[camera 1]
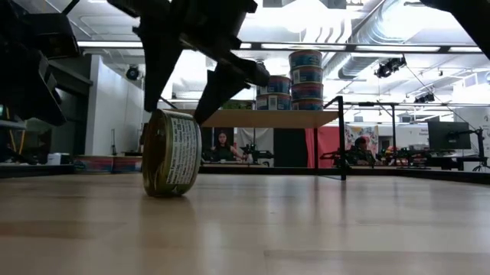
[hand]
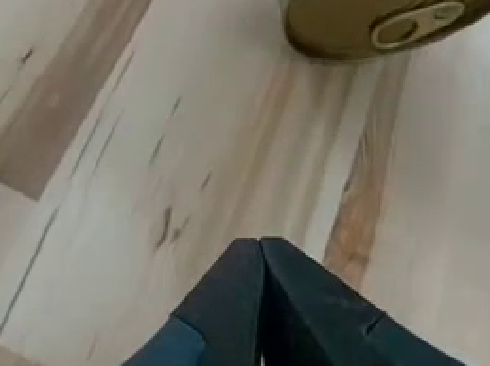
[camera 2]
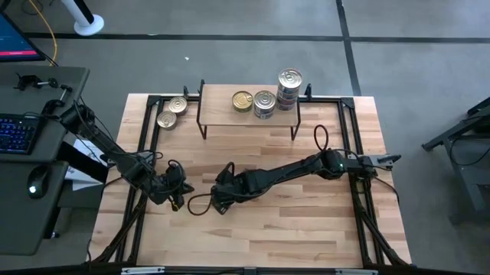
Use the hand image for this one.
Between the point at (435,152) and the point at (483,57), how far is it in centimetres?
5.6
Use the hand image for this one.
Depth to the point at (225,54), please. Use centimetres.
21.6
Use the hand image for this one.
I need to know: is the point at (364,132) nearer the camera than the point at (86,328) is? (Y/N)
N
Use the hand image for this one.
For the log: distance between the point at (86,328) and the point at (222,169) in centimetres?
6.6
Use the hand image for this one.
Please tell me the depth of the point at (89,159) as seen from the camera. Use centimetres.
18.6
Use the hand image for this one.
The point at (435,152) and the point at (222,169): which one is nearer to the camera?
point at (222,169)
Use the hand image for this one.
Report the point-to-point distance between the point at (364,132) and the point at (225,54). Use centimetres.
5.8
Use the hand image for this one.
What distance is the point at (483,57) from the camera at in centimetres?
26.1
